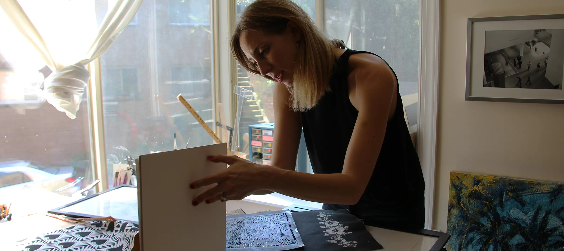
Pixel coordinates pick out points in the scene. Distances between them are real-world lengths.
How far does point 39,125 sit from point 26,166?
22 centimetres

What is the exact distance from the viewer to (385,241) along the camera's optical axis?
1.00 meters

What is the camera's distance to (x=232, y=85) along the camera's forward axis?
127 inches

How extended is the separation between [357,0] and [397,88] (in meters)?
1.61

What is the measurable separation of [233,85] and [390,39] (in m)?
1.38

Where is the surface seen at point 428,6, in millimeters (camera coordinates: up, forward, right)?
(688, 2190, 849)

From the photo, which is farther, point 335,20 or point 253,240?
point 335,20

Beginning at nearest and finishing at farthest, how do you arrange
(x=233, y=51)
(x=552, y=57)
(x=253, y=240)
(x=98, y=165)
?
1. (x=253, y=240)
2. (x=233, y=51)
3. (x=552, y=57)
4. (x=98, y=165)

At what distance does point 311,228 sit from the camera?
1.06 m

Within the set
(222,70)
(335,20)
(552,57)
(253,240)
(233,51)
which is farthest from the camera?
(222,70)

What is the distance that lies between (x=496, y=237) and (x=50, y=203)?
2288 millimetres

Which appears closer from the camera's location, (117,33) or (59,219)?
(59,219)

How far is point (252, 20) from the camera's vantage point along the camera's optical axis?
3.66ft

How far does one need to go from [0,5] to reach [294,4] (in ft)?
4.73

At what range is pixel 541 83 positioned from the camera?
193cm

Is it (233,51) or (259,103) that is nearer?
(233,51)

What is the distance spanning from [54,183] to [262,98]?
5.28 ft

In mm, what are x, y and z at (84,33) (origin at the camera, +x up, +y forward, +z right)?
(503, 2053, -1079)

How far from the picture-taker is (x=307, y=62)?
117 centimetres

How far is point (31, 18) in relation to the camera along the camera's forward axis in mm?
1858

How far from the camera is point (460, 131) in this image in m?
2.17

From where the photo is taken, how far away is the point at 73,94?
77.3 inches

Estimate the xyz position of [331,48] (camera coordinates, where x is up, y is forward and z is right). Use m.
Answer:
(0.25, 1.25, 0.16)
